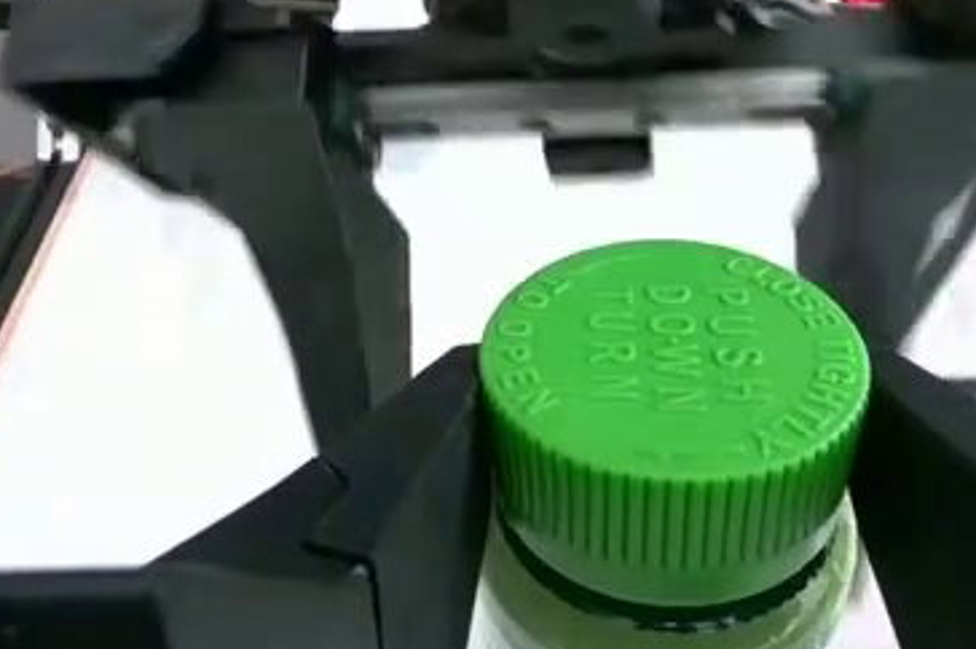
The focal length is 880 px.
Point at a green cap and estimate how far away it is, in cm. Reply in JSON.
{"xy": [674, 360], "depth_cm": 9.4}
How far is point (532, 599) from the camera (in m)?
0.094
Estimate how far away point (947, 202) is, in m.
0.128
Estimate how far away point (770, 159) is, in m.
0.523
